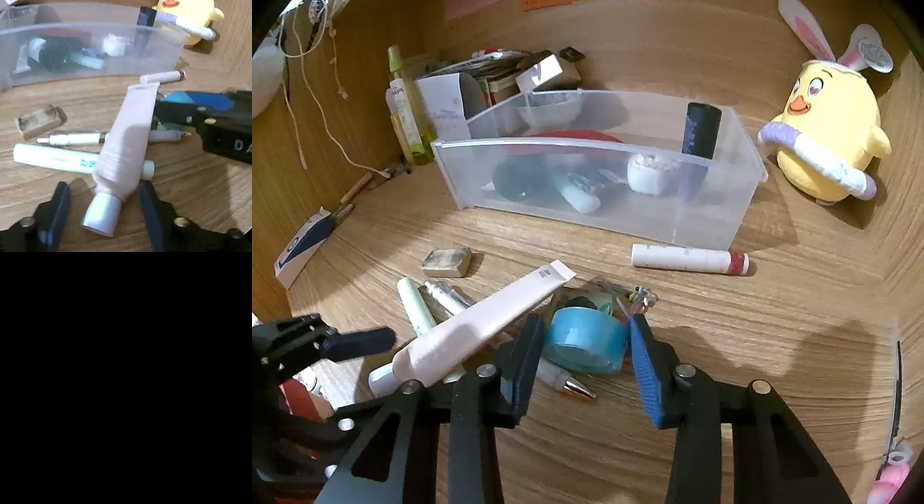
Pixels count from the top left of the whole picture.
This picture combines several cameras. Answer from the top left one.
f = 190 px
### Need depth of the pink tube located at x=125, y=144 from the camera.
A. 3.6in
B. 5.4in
B

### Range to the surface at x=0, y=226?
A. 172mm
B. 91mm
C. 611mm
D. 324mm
B

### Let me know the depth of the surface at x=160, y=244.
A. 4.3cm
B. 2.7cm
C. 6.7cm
C

